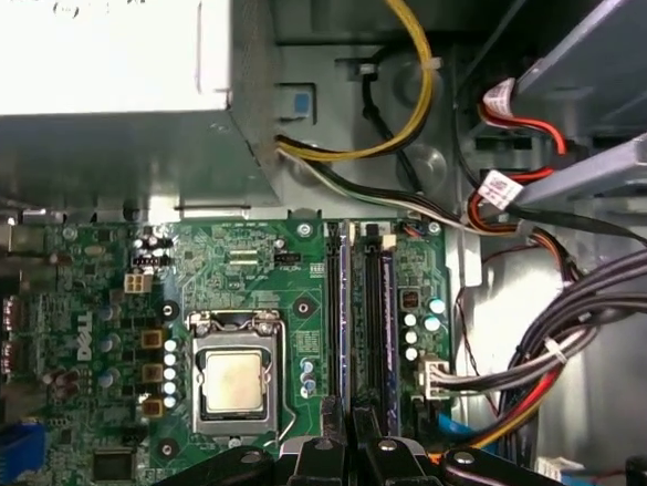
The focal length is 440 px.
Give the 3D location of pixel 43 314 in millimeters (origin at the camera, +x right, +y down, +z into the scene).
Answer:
(-157, 40, 242)

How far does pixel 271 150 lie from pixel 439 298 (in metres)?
0.12

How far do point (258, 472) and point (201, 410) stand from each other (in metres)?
0.15

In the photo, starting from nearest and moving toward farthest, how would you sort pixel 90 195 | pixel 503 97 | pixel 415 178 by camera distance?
pixel 503 97 → pixel 90 195 → pixel 415 178

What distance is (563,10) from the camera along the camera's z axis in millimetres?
159

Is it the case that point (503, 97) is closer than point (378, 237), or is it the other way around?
point (503, 97)

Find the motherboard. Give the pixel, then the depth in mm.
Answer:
[244, 265], 246 mm

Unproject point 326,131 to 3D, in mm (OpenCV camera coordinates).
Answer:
(2, -67, 263)

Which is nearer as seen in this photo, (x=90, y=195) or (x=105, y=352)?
(x=90, y=195)

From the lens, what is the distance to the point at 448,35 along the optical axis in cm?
25.6

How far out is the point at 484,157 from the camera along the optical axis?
258 millimetres

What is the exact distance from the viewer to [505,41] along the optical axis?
207 mm

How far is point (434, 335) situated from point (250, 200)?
0.12m

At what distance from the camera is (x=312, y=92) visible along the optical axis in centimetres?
26.7

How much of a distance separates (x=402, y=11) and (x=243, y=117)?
3.88 inches

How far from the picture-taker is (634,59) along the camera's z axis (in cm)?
16.2

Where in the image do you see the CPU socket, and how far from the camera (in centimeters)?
[233,383], 23.4 centimeters

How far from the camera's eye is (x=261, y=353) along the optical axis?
0.24 metres

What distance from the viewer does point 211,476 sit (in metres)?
0.09
